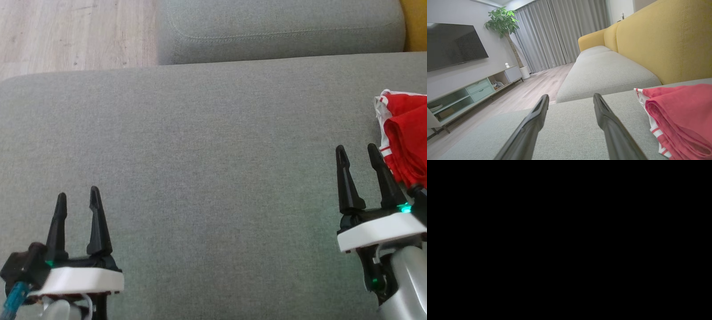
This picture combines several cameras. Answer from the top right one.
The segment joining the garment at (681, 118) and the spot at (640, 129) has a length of 7.9 centimeters.
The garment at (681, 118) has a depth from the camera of 15.9 centimeters.
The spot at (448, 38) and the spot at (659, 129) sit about 292.6 centimeters from each other.
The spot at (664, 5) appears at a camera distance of 44.2 centimeters.
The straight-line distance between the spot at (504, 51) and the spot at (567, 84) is 311.1 centimeters.
